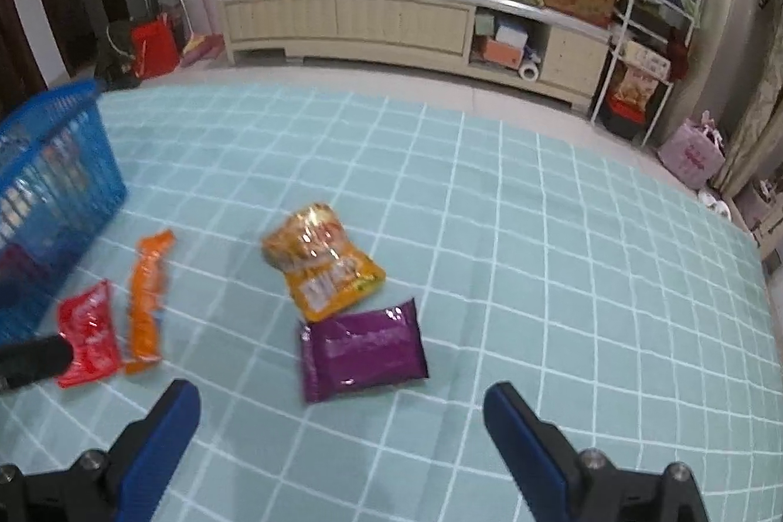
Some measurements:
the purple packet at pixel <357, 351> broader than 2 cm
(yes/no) Yes
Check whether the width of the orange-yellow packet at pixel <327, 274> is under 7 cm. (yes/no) Yes
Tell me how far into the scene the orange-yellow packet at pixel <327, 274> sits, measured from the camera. 23.5 cm
